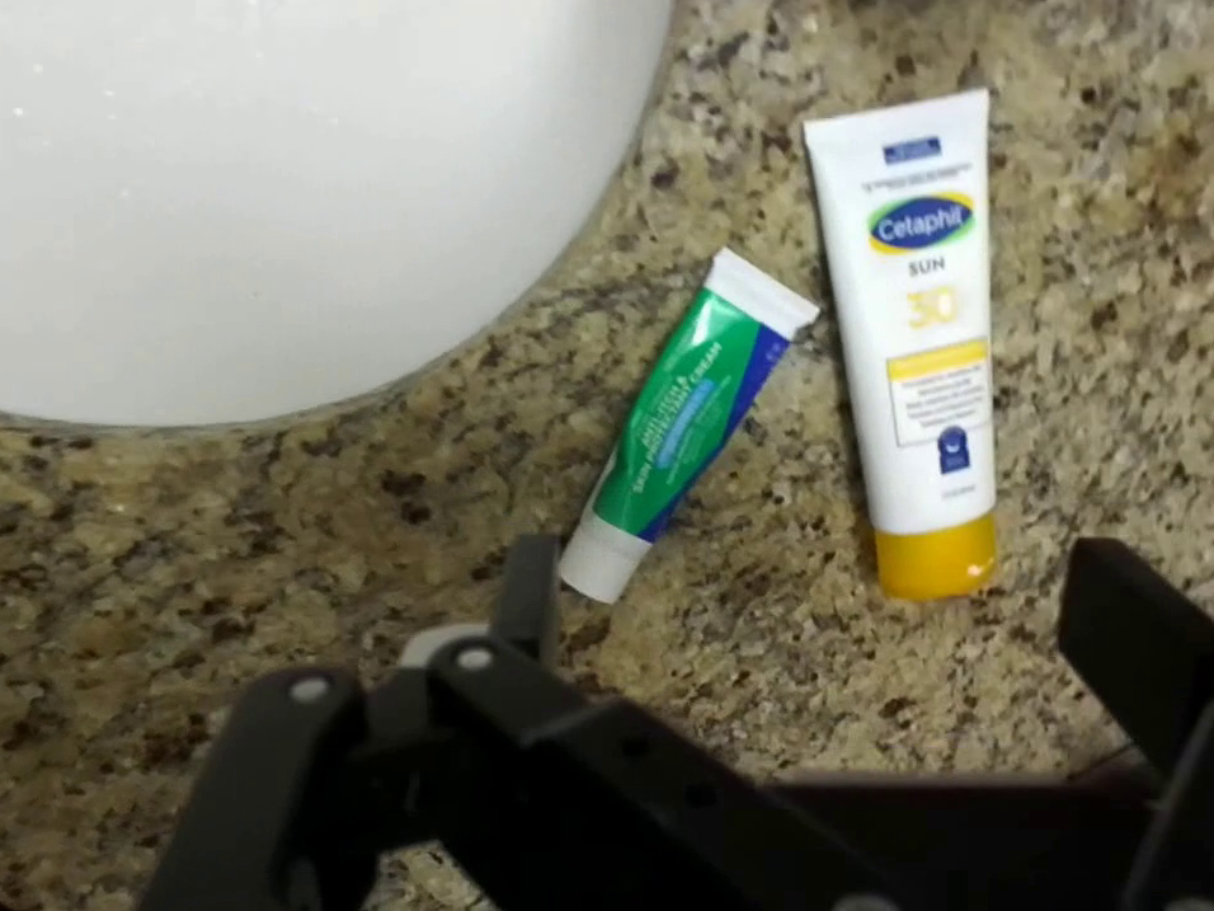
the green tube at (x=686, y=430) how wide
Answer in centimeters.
The real-world width of the green tube at (x=686, y=430) is close to 3.2 cm.
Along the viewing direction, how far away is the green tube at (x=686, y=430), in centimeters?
The distance between the lens and the green tube at (x=686, y=430) is 29.3 cm.
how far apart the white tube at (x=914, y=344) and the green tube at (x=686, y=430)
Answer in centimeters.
Going straight from the white tube at (x=914, y=344) to the green tube at (x=686, y=430) covers 7.7 cm.
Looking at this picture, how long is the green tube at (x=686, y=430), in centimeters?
In real life, the green tube at (x=686, y=430) is about 11.5 cm long.
